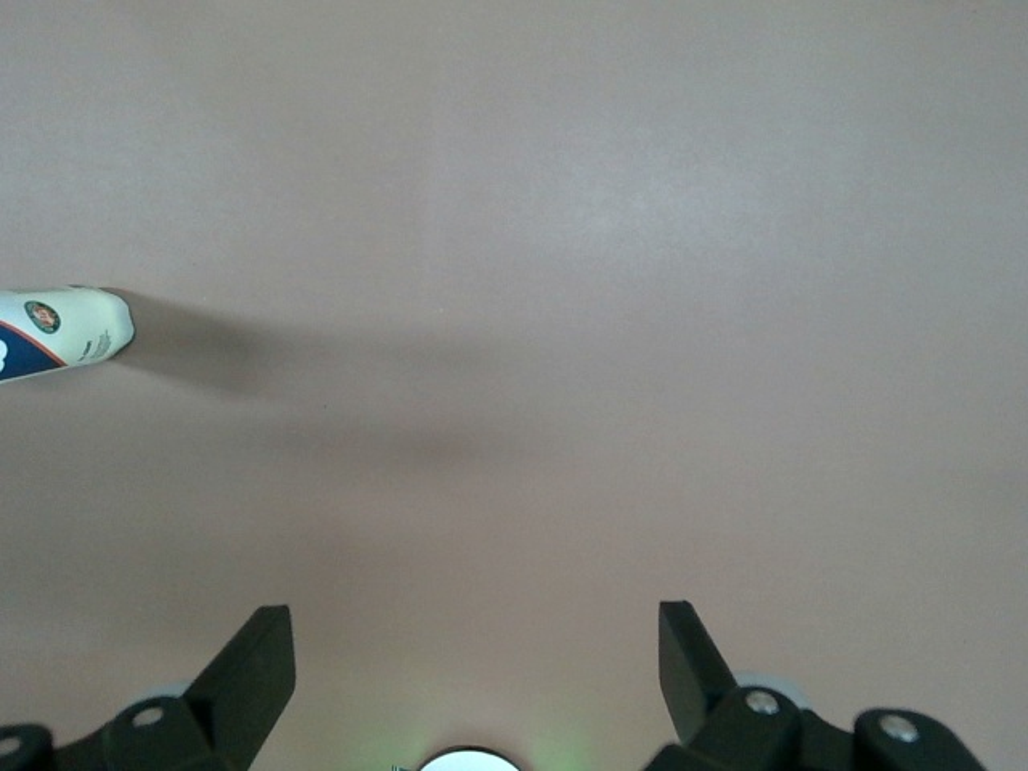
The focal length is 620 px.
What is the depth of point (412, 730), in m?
0.707
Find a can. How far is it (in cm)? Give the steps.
Position in the image: (61, 328)
Edge pixels: (62, 288), (68, 367)
Span in the image = √((68 − 62)² + (367 − 288)²) = 79 px
True span ≈ 6.9 cm
Distance = focal length × true span / span in the image = 620 × 6.9 / 79 = 54.2 cm
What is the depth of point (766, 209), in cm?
58.1
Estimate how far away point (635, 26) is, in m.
0.552
